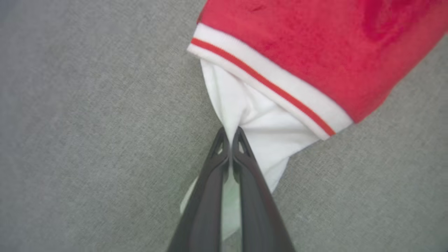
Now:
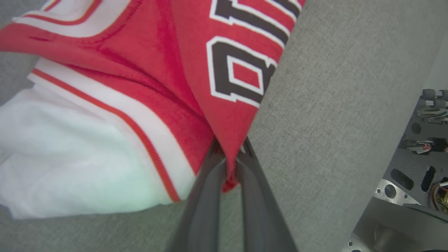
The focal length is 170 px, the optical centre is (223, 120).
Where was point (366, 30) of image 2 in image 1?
out of view
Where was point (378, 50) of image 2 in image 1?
out of view
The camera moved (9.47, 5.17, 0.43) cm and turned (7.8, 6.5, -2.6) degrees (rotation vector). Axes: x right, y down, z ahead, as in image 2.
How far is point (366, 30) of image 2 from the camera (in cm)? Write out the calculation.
Same point in image 1: out of view, so can't triangulate
Depth by eye ≈ 14.5 cm
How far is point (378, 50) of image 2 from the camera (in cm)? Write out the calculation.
Same point in image 1: out of view, so can't triangulate
Depth by eye ≈ 14.5 cm
